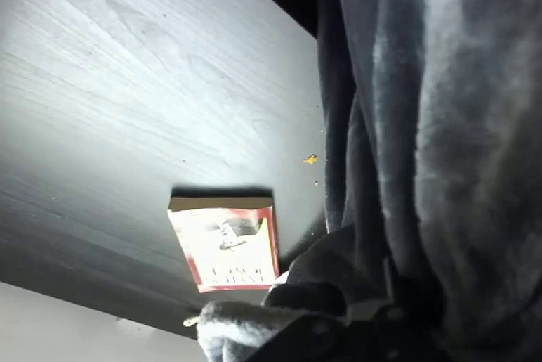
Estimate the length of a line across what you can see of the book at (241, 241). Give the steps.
Physical size ~ 10.5 cm
Endpoints: (180, 245), (275, 240)
Size in pixels = sqrt((275 - 180)**2 + (245 - 240)**2) = 95 px
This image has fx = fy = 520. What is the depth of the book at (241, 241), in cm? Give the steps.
Distance = focal length * physical size / size in pixels = 520 * 10.5 / 95 = 57.5 cm
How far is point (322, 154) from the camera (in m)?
0.484
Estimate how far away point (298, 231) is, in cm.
58.6
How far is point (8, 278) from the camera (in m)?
0.648
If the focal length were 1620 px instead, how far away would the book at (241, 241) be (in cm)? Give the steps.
Distance = focal length * physical size / size in pixels = 1620 * 10.5 / 95 = 179.1 cm
